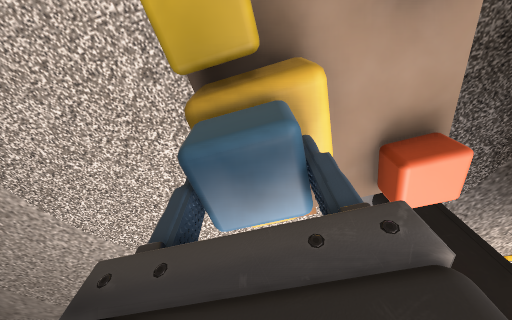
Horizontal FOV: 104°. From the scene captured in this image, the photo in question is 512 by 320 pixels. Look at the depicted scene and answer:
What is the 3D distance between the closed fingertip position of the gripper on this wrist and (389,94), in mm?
169

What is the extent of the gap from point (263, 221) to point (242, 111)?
0.241 feet

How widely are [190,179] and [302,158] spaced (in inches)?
2.50

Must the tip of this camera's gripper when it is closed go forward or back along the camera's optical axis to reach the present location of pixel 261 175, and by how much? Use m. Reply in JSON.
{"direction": "back", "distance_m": 0.043}

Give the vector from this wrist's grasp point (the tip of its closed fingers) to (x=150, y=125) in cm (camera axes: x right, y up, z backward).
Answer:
(-37.7, 12.4, -56.8)

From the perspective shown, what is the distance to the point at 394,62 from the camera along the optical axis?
7.69 inches

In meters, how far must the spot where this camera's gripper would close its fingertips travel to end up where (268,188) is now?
0.042

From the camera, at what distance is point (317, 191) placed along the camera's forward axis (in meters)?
0.099

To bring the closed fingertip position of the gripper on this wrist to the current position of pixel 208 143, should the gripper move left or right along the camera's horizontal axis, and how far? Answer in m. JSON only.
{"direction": "left", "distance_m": 0.022}

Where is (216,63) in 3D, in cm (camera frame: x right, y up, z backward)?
(-2.9, 7.2, -15.0)

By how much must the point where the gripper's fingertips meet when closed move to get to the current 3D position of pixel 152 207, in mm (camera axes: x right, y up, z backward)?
(-477, -220, -776)

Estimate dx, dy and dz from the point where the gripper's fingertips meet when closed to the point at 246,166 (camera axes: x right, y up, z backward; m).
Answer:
(-0.002, -0.004, 0.046)

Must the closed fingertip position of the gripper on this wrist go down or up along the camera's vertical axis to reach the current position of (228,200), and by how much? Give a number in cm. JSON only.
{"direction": "down", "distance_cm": 2.5}

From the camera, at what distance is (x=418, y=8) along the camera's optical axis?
0.174m

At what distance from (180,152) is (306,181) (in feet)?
0.239

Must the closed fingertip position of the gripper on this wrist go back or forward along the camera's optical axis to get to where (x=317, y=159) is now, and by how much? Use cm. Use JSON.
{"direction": "back", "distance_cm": 4.1}

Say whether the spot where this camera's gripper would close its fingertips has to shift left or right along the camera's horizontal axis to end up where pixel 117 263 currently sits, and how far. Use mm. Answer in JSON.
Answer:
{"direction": "left", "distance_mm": 47}

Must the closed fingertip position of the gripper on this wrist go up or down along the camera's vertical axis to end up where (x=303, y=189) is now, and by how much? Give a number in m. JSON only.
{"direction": "down", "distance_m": 0.018}

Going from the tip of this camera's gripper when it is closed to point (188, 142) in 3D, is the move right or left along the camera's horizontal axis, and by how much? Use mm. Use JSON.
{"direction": "left", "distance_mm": 34}

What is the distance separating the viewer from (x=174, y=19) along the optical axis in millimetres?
132
